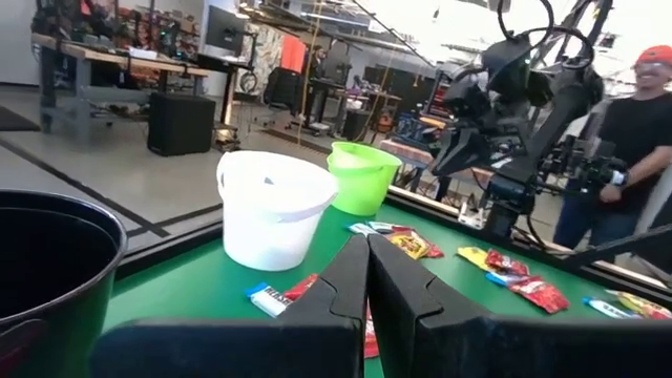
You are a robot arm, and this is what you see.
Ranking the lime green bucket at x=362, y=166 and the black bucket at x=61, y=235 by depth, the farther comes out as the lime green bucket.
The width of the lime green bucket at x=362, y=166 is 12.4 cm.
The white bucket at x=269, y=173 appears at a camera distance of 50.2 cm.
